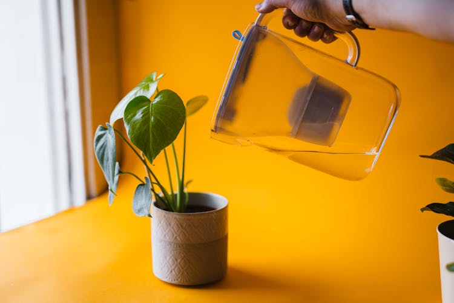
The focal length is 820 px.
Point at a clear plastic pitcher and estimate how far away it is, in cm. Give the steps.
Position in the image: (305, 103)
Edges: (227, 76), (387, 134)
Size in pixels = √((387 - 227)² + (134 - 76)²) = 170 px
True size ≈ 23.8 cm
Distance from the camera = focal length · true size / size in pixels = 820 · 23.8 / 170 = 114.8 cm
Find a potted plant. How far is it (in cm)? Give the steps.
Position in the image: (172, 207)
Edges: (132, 91), (203, 283)
Size in pixels = √((203 - 132)² + (283 - 91)²) = 205 px
True size ≈ 33.0 cm
Distance from the camera = focal length · true size / size in pixels = 820 · 33.0 / 205 = 132.0 cm
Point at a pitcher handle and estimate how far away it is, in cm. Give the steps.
Position in the image: (340, 35)
Edges: (258, 17), (359, 51)
Size in pixels = √((359 - 258)² + (51 - 17)²) = 107 px
True size ≈ 15.5 cm
Distance from the camera = focal length · true size / size in pixels = 820 · 15.5 / 107 = 118.8 cm
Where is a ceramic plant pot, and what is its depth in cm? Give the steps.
Position in the image: (190, 241)
Edges: (173, 282), (212, 194)
Size in pixels = √((212 - 173)² + (282 - 194)²) = 96 px
True size ≈ 15.7 cm
Distance from the camera = focal length · true size / size in pixels = 820 · 15.7 / 96 = 134.1 cm
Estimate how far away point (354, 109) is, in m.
1.155
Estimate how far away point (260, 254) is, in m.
1.524
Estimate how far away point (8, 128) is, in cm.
168.7
